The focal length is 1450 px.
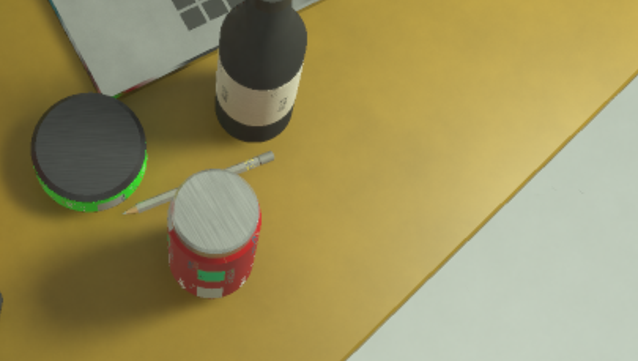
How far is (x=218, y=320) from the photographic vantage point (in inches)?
41.97

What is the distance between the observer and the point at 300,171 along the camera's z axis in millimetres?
1105

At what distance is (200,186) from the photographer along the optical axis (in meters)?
0.957

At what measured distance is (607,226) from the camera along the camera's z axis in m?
1.943

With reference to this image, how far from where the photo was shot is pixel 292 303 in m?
1.075

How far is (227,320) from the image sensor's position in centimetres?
106.7

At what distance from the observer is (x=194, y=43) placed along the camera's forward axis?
111.5 cm

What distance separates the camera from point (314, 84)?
3.696ft

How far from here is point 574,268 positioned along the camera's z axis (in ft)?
6.306
